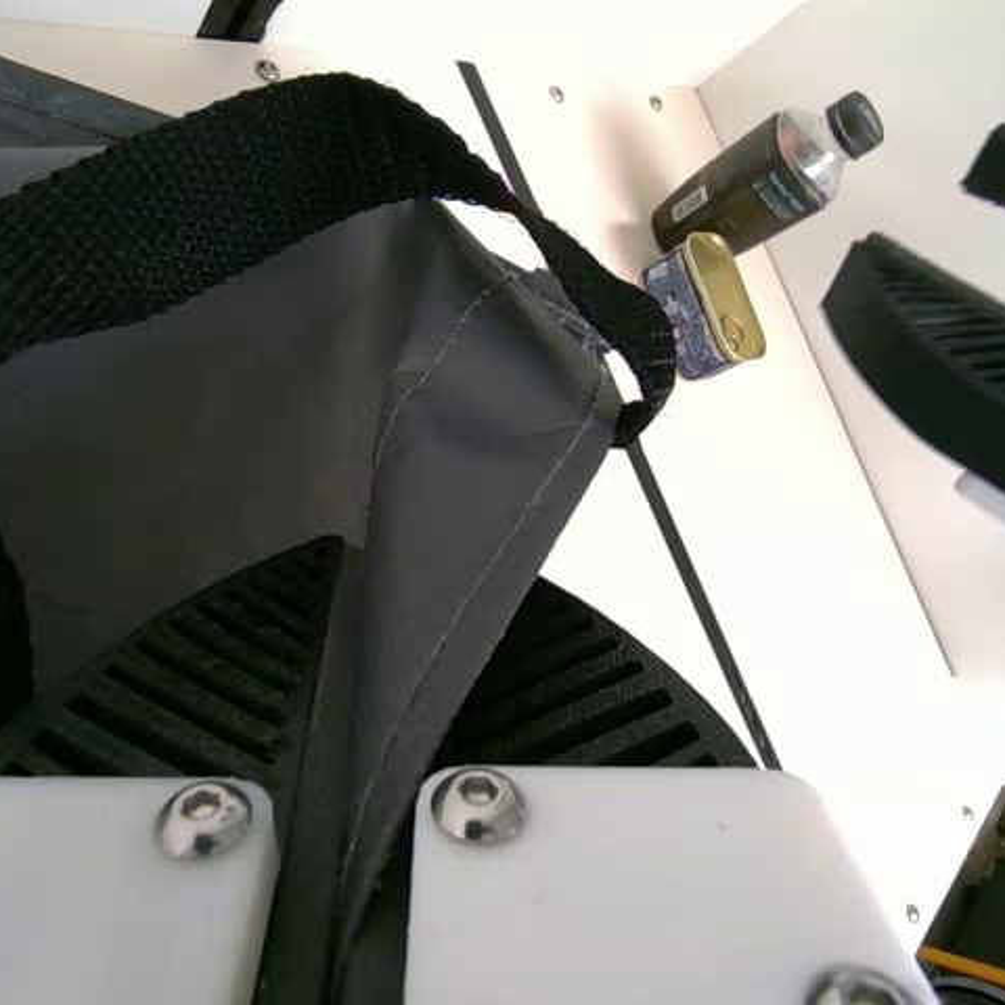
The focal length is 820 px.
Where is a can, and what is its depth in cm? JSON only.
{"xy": [696, 287], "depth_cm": 56.8}
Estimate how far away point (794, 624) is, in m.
0.59
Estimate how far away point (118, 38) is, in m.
0.40
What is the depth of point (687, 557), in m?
0.54
